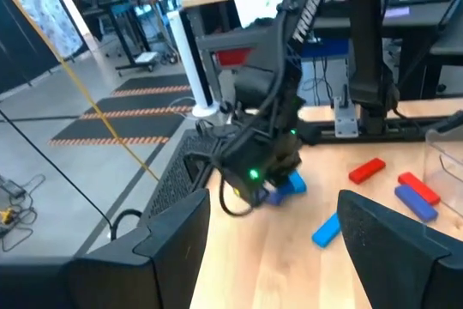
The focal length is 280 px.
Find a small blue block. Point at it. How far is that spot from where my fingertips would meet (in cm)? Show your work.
Where the fingertips would meet: at (276, 205), depth ~ 11.0 cm
Small blue block: at (423, 209), depth ~ 45.3 cm
Ahead = object depth - fingertip depth = 45.3 - 11.0 = 34.3 cm
Right of the fingertips ~ 27.3 cm
Down from the fingertips ~ 6.7 cm
Total distance = sqrt(ahead**2 + right**2 + down**2) = sqrt(34.3**2 + 27.3**2 + 6.7**2) = 44.3 cm
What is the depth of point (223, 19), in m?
2.44
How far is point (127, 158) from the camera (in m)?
2.32
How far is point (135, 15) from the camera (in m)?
3.95
